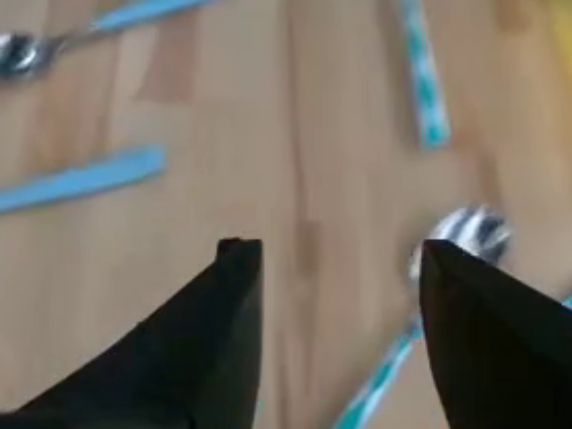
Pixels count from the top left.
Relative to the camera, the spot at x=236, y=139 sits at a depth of 364mm.
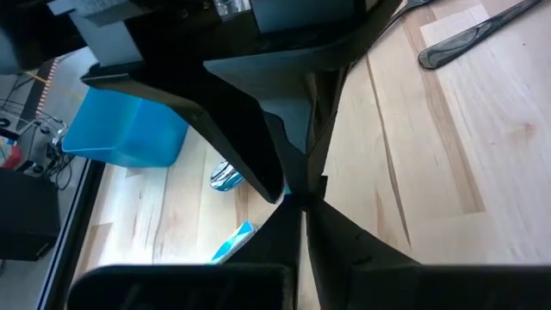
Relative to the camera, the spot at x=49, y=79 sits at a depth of 3298mm.
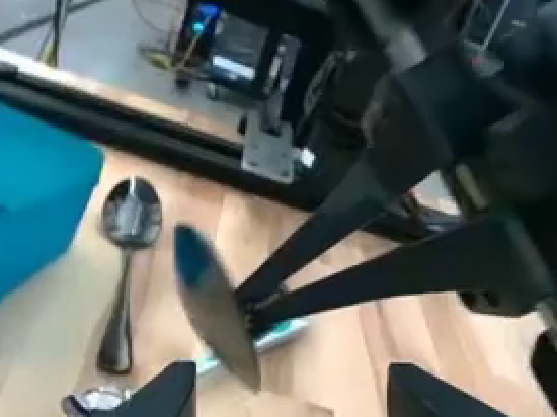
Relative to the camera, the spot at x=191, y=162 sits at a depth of 612mm.
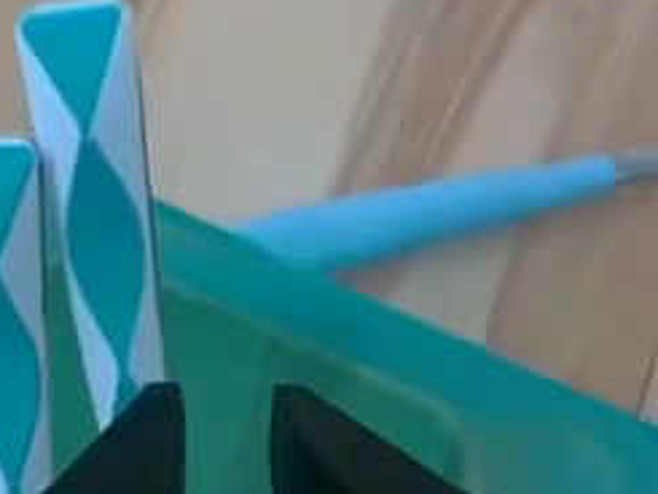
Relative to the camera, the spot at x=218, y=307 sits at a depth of 186mm.
